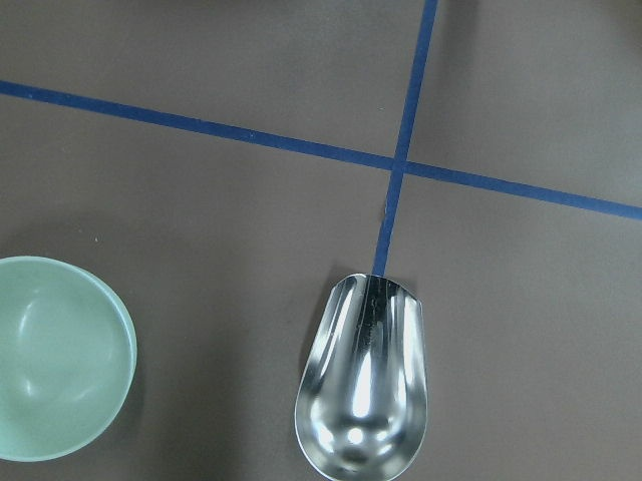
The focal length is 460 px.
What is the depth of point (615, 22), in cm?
37.9
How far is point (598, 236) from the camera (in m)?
0.38
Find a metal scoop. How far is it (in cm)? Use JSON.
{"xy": [362, 400], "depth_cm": 34.3}
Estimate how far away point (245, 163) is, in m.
0.36
